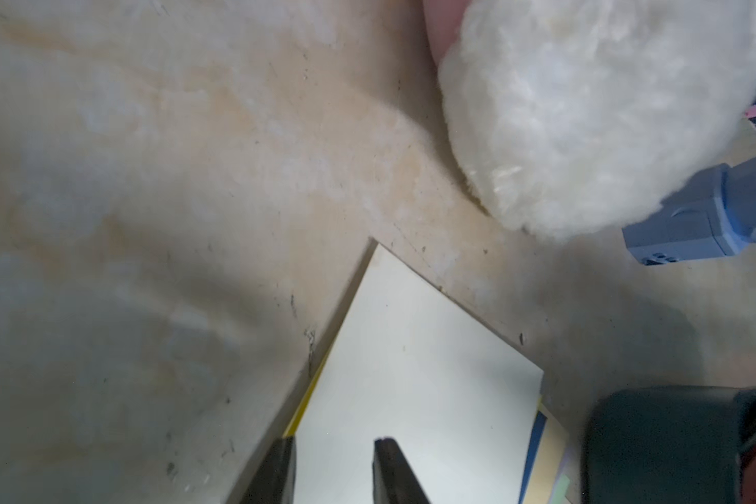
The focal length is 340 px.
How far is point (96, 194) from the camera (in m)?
0.104
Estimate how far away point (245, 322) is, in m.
0.121
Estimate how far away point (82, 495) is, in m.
0.094
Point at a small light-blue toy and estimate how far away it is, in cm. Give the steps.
Pixel: (733, 206)
Opposite edges: (731, 167), (747, 245)
Apparent span = √((747 - 731)² + (245 - 167)²) = 80 px
Actual span ≈ 4.9 cm
Distance from the camera = focal length × actual span / apparent span = 340 × 4.9 / 80 = 20.8 cm
